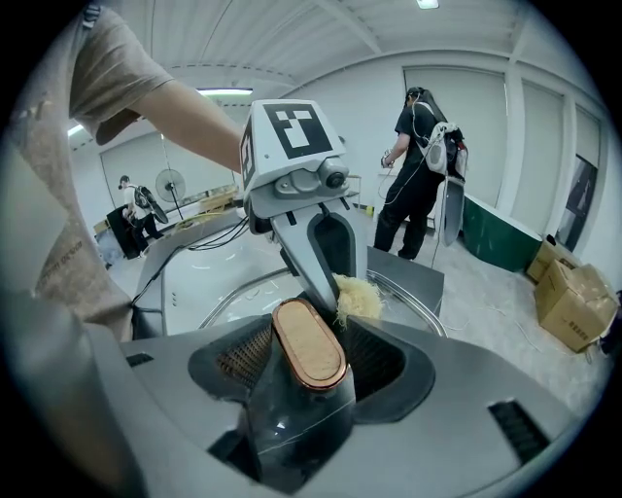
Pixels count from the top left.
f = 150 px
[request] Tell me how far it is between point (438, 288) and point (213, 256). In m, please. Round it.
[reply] 0.53
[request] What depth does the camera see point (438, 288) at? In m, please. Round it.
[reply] 0.19
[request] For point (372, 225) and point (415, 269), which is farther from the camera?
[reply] point (372, 225)
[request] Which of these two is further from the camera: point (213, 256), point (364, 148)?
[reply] point (364, 148)
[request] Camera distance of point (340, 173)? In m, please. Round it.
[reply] 0.13
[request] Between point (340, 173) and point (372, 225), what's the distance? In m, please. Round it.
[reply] 2.17
